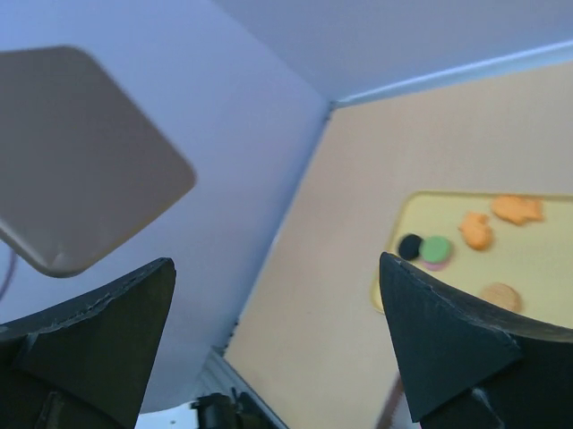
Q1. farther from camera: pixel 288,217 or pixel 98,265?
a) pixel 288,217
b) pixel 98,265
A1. a

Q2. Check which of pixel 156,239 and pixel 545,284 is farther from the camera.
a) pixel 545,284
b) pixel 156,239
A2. b

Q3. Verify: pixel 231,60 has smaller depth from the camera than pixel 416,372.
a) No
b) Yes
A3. a

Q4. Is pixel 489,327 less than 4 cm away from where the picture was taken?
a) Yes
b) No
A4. b

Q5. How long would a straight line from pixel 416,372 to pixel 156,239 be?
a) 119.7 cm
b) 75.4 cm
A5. b

